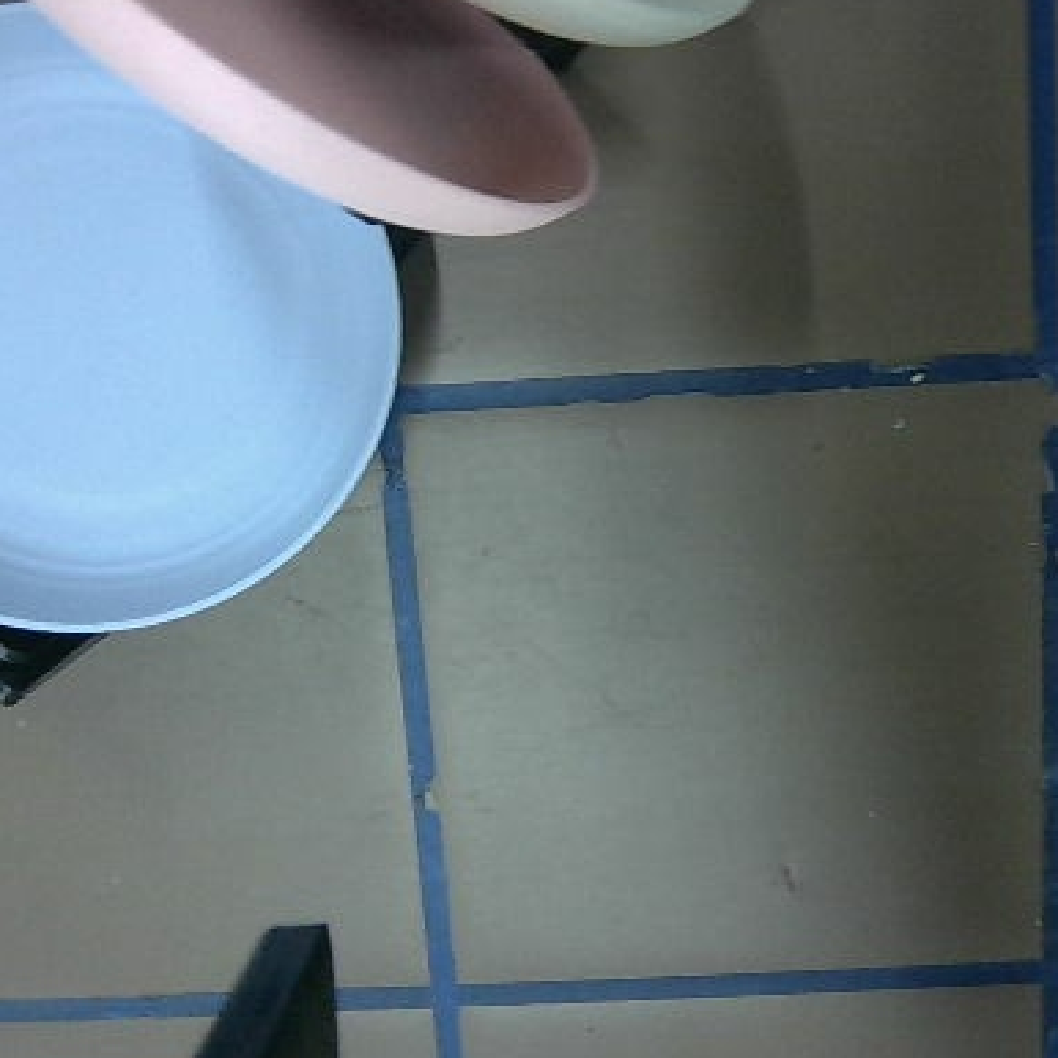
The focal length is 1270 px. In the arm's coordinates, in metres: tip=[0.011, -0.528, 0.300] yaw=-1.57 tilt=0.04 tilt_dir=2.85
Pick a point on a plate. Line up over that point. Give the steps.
Plate: pixel (72, 360)
Where the gripper would land: (663, 519)
Error right in the image ≈ -0.206 m
Error up in the image ≈ 0.064 m
Image right, in the arm's axes = (cos(yaw), sin(yaw)) = (cos(-1.57), sin(-1.57)) = (0.001, -1.000)
Image up, in the arm's axes = (-sin(yaw), cos(yaw)) = (1.000, 0.001)
Move = error right · image right + error up · image up = -0.206 · (0.001, -1.000) + 0.064 · (1.000, 0.001) = (0.064, 0.206) m
Target = tip + move = (0.011, -0.528) + (0.064, 0.206) = (0.075, -0.322) m
Distance to move = √(0.064² + 0.206²) = 0.216 m
Lined up before moving (within 0.02 m)? 0.216 ≥ 0.02, so no
